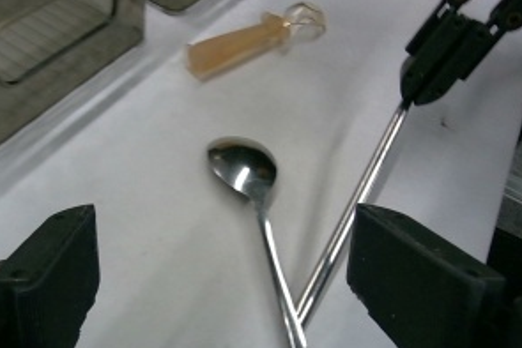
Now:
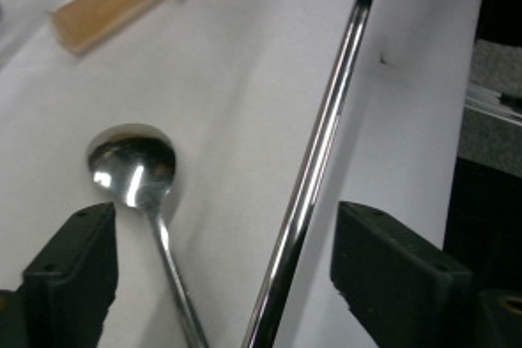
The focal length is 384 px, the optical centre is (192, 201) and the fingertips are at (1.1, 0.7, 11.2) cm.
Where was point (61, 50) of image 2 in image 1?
[188, 74]
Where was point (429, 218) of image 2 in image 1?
[473, 245]
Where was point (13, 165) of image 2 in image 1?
[147, 150]
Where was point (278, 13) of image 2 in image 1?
[360, 74]
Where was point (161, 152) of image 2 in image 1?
[264, 160]
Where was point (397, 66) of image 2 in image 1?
[454, 129]
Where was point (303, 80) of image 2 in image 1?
[376, 127]
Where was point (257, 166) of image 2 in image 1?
[336, 186]
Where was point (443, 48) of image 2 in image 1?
[493, 120]
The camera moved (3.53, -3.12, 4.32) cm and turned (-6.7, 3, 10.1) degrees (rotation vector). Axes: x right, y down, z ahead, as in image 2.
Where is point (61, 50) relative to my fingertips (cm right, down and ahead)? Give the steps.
Match in image 1: (188, 74)
Lens distortion: small
Corrected for the turn = (188, 74) rotated by (6.7, -3, -10.1) degrees = (140, 26)
Parallax in x = 140 − 61 = 79 px
Pixels from centre = 140 − 192 = -52 px
Depth = (focal length × move right − pixels from centre × move ahead) / parallax = (384 × 3.53 − (-52) × 4.32) / 79 = (1355.52 − (-224.64)) / 79 = 1580.16 / 79 = 20.0 cm
Right of the camera = (x − centre x) × depth / focal length = (61 − 192) × 20.0 / 384 = -6.8 cm
Down from the camera = (y − centre y) × depth / focal length = (50 − 201) × 20.0 / 384 = -7.9 cm
Offset = (right, down, depth) − fingertips = (-6.8, -7.9, 20.0) − (1.1, 0.7, 11.2) = (-7.9, -8.6, 8.8) cm
Between the fingers? no
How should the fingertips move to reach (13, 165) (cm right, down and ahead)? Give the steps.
Match in image 1: (147, 150)
Lens distortion: small
Corrected for the turn = (147, 150) rotated by (6.7, -3, -10.1) degrees = (113, 114)
Parallax in x = 113 − 13 = 100 px
Pixels from centre = 113 − 192 = -79 px
Depth = (focal length × move right − pixels from centre × move ahead) / parallax = (384 × 3.53 − (-79) × 4.32) / 100 = (1355.52 − (-341.28)) / 100 = 1696.8 / 100 = 17.0 cm
Right of the camera = (x − centre x) × depth / focal length = (13 − 192) × 17.0 / 384 = -7.9 cm
Down from the camera = (y − centre y) × depth / focal length = (165 − 201) × 17.0 / 384 = -1.6 cm
Offset = (right, down, depth) − fingertips = (-7.9, -1.6, 17.0) − (1.1, 0.7, 11.2) = (-9.0, -2.3, 5.8) cm
Between the fingers? no
